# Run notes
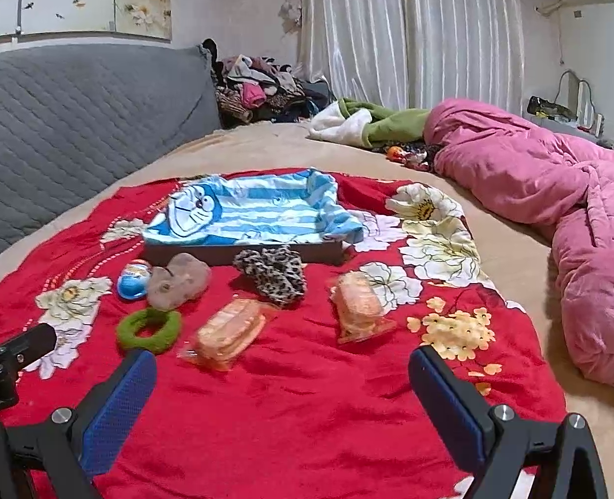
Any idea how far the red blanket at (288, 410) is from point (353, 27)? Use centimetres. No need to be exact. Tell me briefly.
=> Just about 285 centimetres.
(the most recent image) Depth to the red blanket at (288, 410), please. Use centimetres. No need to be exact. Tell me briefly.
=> Estimated at 22 centimetres.
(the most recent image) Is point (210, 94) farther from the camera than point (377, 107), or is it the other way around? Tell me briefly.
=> Point (210, 94).
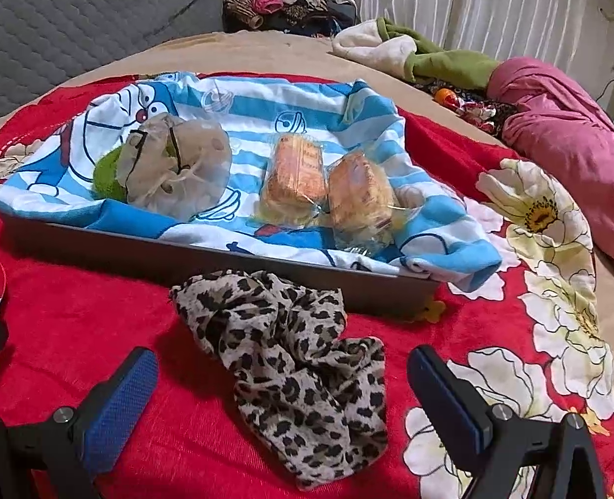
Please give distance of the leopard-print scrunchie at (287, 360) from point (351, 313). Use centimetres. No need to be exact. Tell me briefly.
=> Best guess: 7 centimetres.
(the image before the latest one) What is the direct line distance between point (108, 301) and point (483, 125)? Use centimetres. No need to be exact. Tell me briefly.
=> About 100 centimetres apart.
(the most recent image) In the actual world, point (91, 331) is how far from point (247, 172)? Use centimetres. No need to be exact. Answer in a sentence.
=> It comes to 17 centimetres.
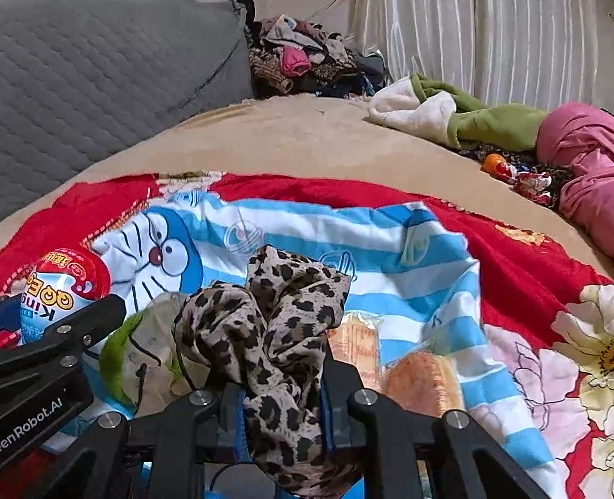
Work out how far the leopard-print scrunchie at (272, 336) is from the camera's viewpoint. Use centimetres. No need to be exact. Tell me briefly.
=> Looks like 9 centimetres.
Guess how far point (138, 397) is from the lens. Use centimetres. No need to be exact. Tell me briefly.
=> Depth: 12 centimetres.
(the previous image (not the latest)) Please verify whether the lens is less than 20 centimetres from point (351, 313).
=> yes
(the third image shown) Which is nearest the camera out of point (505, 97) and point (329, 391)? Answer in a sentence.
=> Point (329, 391) is closest.
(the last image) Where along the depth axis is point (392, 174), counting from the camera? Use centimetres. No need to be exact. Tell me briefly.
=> 50 centimetres, roughly.
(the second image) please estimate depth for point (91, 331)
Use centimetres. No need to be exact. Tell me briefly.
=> Depth: 12 centimetres.
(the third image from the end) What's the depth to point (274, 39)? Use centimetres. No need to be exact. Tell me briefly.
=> 230 centimetres.
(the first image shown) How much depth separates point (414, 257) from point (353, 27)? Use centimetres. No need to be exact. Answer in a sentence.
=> It's 171 centimetres farther away.
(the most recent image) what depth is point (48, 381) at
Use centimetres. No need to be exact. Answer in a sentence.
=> That's 6 centimetres.
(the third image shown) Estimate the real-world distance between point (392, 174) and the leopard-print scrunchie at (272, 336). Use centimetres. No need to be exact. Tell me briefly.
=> Just about 47 centimetres.
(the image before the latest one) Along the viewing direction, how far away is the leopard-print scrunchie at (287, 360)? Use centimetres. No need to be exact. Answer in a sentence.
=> The depth is 10 centimetres.
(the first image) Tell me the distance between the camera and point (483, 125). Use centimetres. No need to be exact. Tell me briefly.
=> Depth: 75 centimetres.
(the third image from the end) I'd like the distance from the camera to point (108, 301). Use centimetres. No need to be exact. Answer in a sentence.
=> Its depth is about 33 centimetres.
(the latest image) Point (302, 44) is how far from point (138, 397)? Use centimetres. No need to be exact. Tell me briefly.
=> Around 184 centimetres, point to point.
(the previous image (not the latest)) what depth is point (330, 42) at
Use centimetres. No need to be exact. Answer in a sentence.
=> Its depth is about 118 centimetres.
